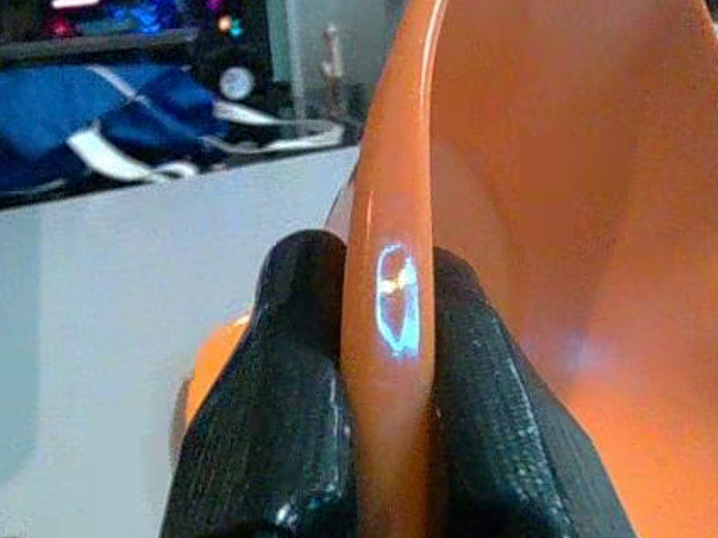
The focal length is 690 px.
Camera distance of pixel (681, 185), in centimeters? 20.3 cm
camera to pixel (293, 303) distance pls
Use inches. 2.8 in
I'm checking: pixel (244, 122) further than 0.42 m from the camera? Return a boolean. True
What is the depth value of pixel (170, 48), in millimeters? 959 mm
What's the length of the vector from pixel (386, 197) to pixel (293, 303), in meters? 0.015 m
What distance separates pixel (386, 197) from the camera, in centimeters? 7.3 cm
